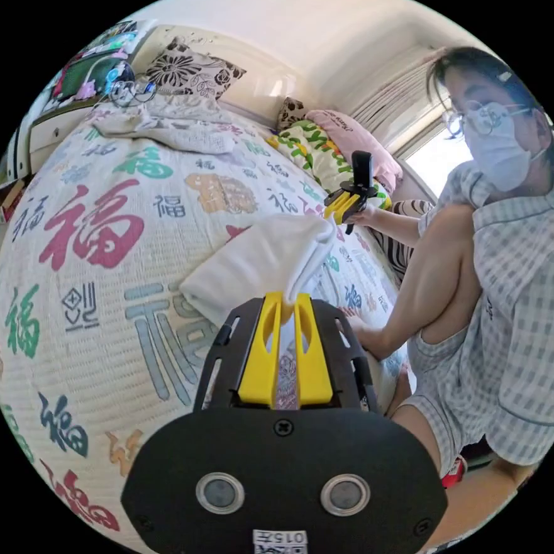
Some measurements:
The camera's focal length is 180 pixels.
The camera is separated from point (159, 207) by 291 mm.
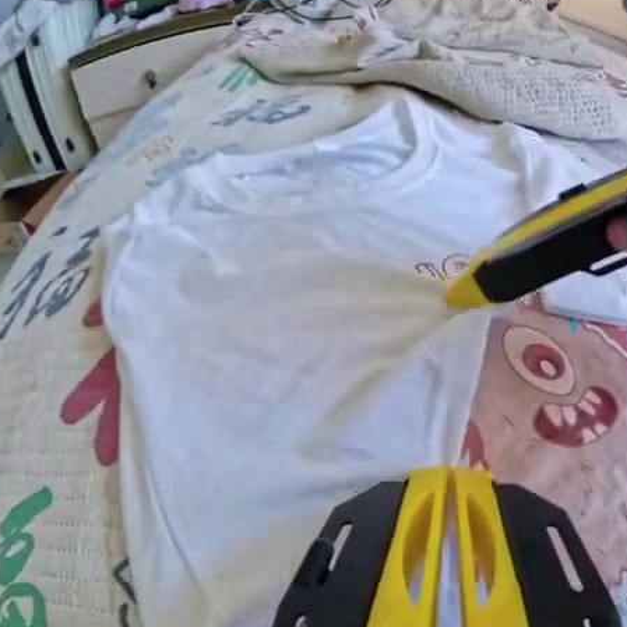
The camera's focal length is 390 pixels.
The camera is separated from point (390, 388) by 191 mm.
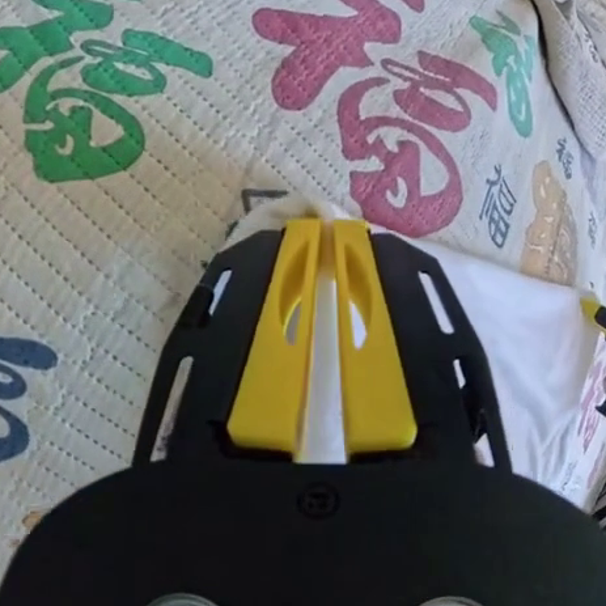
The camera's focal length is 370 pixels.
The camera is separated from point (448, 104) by 257 mm.
